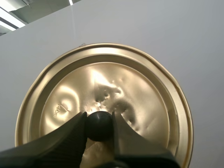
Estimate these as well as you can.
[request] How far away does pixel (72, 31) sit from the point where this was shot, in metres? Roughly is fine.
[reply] Somewhere near 0.41 metres.
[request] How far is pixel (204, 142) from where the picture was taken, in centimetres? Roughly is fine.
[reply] That's 36 centimetres.
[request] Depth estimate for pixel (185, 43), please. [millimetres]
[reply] Around 379 millimetres.
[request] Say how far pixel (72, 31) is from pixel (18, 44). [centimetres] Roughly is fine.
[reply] That's roughly 17 centimetres.
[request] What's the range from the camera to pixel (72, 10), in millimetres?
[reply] Pixel (72, 10) sits about 422 millimetres away.
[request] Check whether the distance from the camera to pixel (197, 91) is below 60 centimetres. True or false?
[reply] true
